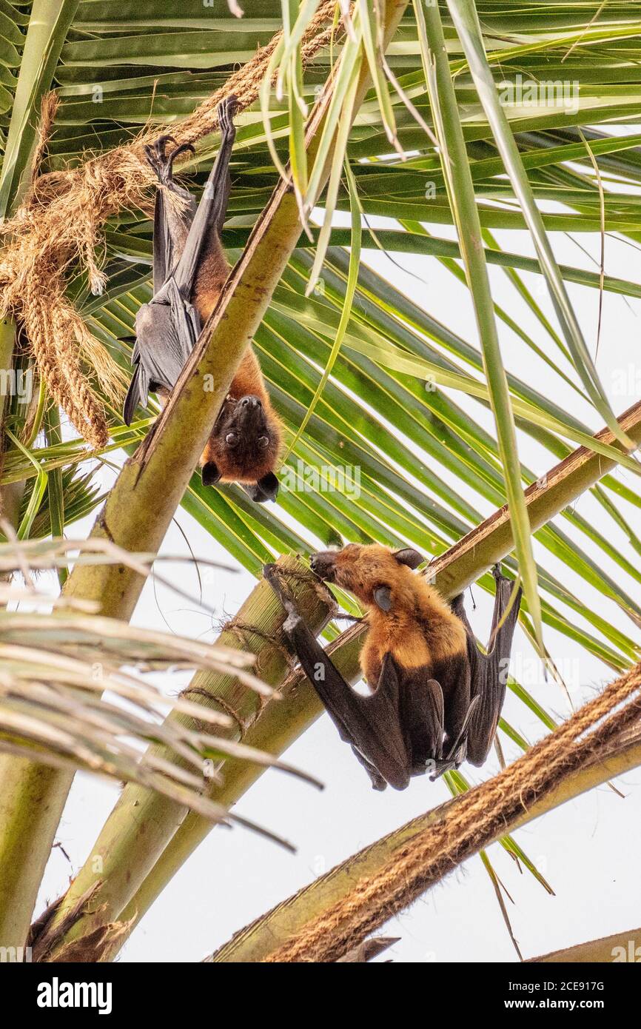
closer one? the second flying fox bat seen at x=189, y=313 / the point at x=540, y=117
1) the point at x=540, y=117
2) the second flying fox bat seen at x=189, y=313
1
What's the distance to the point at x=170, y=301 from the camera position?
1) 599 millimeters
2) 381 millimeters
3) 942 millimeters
3
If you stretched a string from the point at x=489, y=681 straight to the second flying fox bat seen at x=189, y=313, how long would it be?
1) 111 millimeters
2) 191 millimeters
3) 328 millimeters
3
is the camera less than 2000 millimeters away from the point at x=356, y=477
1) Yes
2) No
1
